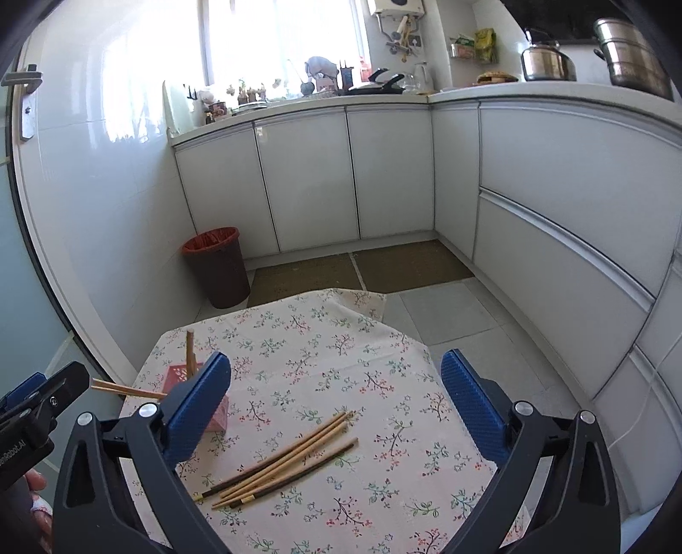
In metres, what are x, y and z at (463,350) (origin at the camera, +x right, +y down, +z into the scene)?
(0.401, 0.216, 0.739)

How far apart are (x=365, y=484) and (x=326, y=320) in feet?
1.125

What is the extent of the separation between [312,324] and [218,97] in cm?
162.8

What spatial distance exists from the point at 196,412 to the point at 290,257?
4.201 ft

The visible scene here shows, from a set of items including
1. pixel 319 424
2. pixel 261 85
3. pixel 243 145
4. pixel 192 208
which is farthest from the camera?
pixel 261 85

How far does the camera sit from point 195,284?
3.626ft

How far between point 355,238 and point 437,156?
1.919 feet

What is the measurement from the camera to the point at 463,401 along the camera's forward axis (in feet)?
0.283

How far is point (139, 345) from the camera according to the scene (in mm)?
637

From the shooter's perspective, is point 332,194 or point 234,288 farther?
point 332,194

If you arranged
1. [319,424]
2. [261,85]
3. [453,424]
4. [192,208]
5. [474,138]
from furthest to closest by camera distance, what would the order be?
[261,85], [192,208], [474,138], [319,424], [453,424]

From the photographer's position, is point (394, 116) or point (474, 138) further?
point (394, 116)

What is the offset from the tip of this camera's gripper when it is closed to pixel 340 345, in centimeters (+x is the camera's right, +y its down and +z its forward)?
(0.6, 8.5, 36.2)

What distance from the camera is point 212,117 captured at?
49.14 inches

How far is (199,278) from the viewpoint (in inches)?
40.45

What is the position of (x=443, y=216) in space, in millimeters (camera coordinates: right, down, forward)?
(519, -318, 1182)

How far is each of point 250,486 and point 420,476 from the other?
227mm

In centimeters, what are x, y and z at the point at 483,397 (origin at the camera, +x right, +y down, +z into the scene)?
(5.0, 4.0, 7.4)

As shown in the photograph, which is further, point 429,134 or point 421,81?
point 421,81

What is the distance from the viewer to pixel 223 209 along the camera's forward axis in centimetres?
113.3

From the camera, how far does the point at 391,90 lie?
1000mm

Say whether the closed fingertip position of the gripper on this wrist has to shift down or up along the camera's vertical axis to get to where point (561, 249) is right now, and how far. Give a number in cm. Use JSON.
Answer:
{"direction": "up", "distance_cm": 11.9}

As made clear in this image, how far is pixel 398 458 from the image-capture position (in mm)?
288

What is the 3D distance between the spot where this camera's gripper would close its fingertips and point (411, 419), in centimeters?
28.6

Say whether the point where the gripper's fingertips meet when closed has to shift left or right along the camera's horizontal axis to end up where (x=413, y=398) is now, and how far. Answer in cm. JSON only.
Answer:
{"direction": "right", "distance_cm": 11.8}

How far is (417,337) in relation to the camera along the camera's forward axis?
82.1cm

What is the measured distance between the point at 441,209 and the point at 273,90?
4.231 ft
